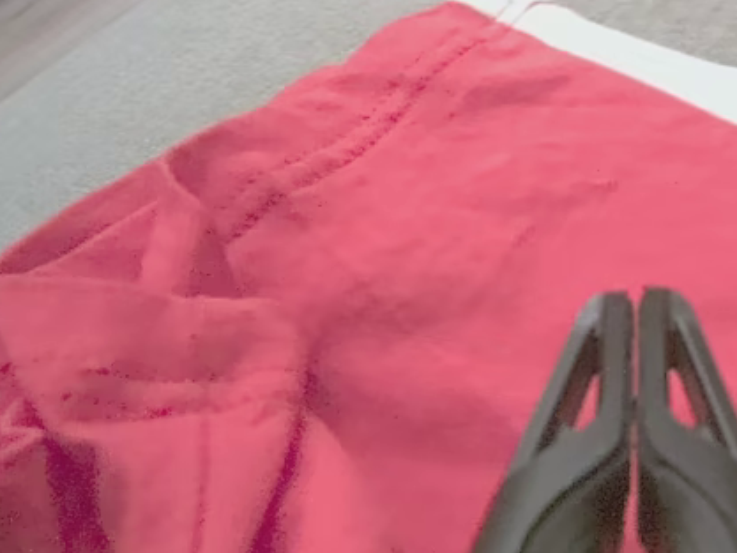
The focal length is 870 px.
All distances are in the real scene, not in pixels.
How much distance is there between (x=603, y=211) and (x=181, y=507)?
79 mm

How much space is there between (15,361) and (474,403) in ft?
0.194

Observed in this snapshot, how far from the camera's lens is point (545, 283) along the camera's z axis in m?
0.140

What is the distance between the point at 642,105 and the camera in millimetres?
154

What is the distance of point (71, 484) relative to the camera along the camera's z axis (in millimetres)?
119

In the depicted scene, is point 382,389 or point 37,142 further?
point 37,142

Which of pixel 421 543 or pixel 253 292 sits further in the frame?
pixel 253 292

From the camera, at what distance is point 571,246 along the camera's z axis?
14.3 cm

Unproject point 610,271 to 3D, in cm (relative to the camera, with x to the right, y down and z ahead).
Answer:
(3.8, -0.1, 13.8)

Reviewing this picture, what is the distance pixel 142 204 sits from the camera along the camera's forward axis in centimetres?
16.1

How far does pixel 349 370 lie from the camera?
0.469ft

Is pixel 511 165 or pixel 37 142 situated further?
pixel 37 142

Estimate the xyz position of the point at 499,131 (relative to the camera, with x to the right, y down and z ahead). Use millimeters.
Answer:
(24, -27, 163)

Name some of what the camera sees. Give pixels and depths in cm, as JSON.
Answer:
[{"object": "red fabric", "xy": [341, 249], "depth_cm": 15.6}]

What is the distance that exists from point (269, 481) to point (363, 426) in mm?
26

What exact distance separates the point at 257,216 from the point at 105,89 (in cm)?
27.6

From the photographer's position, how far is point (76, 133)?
1.290 ft

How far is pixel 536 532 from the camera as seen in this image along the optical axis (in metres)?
0.072
